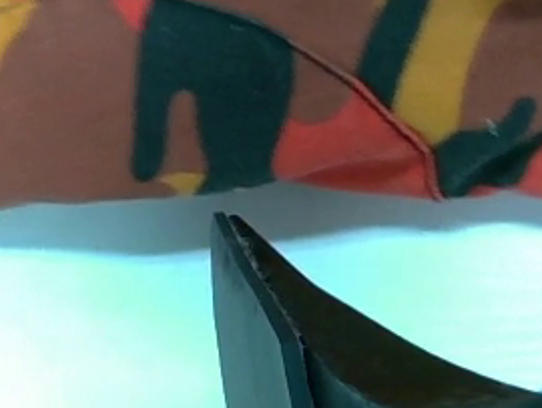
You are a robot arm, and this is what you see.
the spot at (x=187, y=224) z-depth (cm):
25
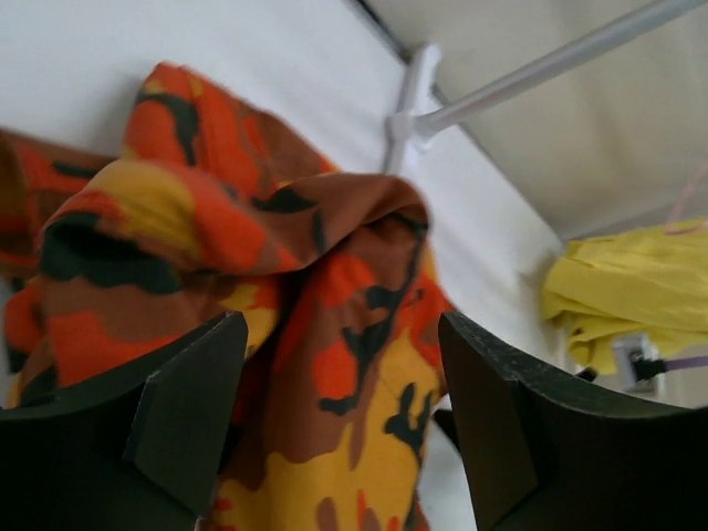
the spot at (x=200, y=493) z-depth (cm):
11
